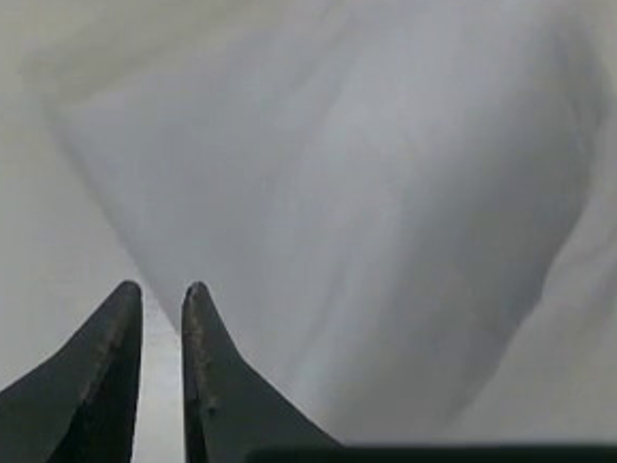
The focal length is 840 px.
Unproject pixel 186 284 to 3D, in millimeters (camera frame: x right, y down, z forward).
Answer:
(-39, 17, 269)

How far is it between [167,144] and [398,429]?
142 mm

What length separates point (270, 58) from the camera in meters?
0.26

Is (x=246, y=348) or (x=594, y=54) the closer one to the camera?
(x=246, y=348)

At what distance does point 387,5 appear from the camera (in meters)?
0.27

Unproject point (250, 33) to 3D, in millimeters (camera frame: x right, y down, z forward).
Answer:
(-18, -60, 252)

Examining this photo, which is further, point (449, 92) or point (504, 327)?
point (504, 327)

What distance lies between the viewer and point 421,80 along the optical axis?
0.941 feet

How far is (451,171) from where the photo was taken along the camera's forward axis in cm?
30.3

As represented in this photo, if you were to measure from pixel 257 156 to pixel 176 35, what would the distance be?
47mm

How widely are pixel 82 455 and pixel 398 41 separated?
0.22 metres

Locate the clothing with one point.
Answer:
[364, 195]

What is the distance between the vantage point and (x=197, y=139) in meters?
0.26

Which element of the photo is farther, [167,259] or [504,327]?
[504,327]

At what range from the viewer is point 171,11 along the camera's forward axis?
0.790 ft

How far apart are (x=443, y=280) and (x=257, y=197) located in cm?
8.2

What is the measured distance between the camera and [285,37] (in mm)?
257

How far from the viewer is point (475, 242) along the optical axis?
1.036 ft
